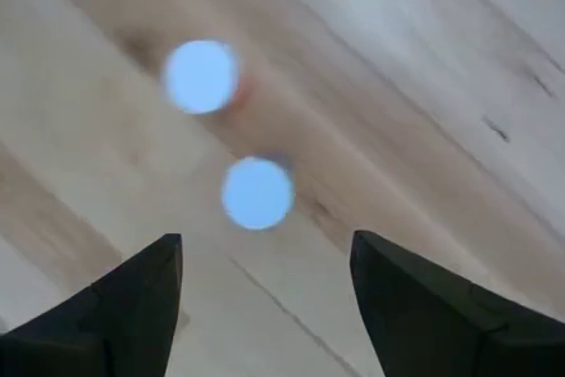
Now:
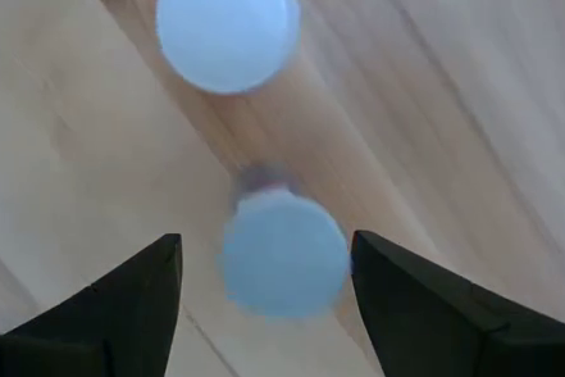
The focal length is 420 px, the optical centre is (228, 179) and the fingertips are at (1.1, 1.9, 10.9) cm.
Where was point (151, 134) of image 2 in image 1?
[190, 148]
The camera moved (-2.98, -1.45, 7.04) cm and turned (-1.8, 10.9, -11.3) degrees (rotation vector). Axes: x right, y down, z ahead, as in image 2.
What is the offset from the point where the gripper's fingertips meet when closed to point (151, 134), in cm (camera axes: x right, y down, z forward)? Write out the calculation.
Match in image 1: (190, 148)
Lens distortion: small
With the camera's turn undone = (190, 148) rotated by (1.8, -10.9, 11.3) degrees = (116, 118)
Parallax in x = 116 - 151 = -35 px
Pixels from centre = 116 - 228 = -112 px
Depth = (focal length * move right - pixels from centre * move ahead) / parallax = (420 * (-2.98) - (-112) * 7.04) / (-35) = (-1251.6 - (-788.48)) / (-35) = -463.12 / (-35) = 13.2 cm
Right of the camera = (x - centre x) * depth / focal length = (151 - 228) * 13.2 / 420 = -2.4 cm
Down from the camera = (y - centre y) * depth / focal length = (134 - 179) * 13.2 / 420 = -1.4 cm
From the fingertips = (right, down, depth) - fingertips = (-2.4, -1.4, 13.2) - (1.1, 1.9, 10.9) = (-3.5, -3.3, 2.3) cm
Would closing now pinch that exact spot? no
